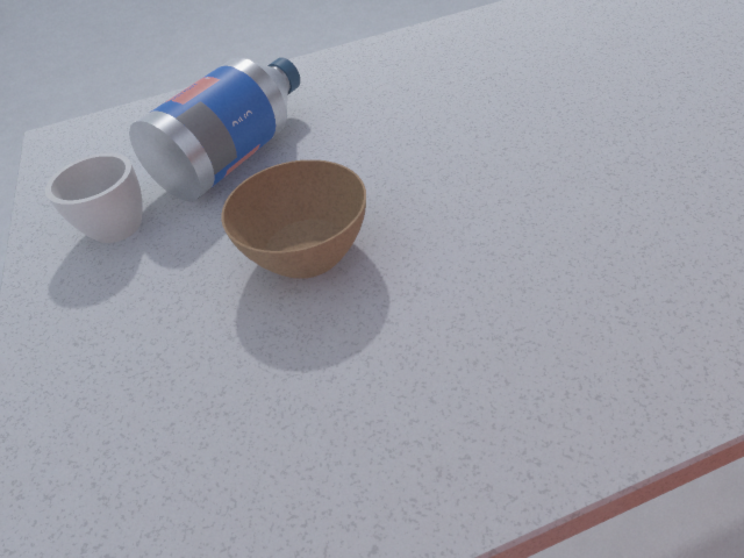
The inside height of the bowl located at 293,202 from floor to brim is 38 millimeters.
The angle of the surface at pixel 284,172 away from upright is 11°.
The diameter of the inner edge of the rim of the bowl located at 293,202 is 90 millimeters.
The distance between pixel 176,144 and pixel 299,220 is 101 millimeters.
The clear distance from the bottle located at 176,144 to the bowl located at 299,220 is 51 millimeters.
